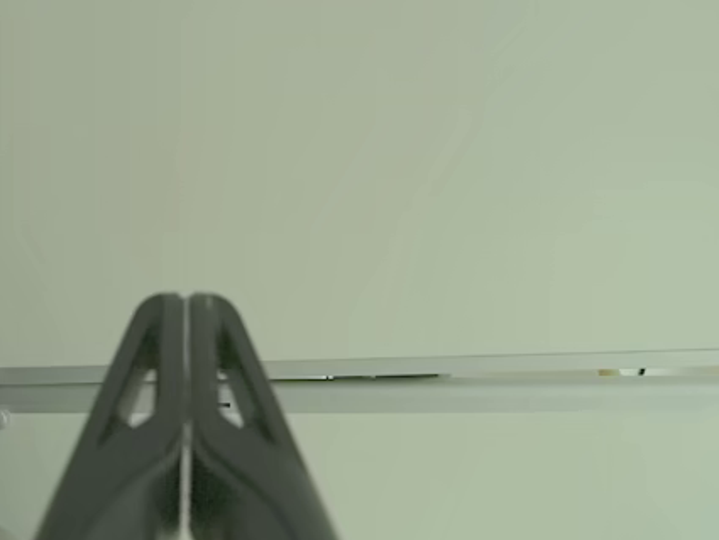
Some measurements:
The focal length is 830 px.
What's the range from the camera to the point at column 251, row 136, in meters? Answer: Looking through the camera, the point at column 251, row 136 is about 0.731m away.
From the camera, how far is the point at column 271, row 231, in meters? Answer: Looking through the camera, the point at column 271, row 231 is about 0.798m away.
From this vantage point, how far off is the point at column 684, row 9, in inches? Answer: The distance from the camera to the point at column 684, row 9 is 28.3in.
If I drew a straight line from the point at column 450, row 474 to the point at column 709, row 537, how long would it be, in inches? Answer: As the crow flies, the point at column 450, row 474 to the point at column 709, row 537 is 14.7in.
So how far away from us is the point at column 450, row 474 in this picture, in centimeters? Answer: Measured from the camera, the point at column 450, row 474 is 105.8cm away.
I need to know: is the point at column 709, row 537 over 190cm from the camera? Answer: No.
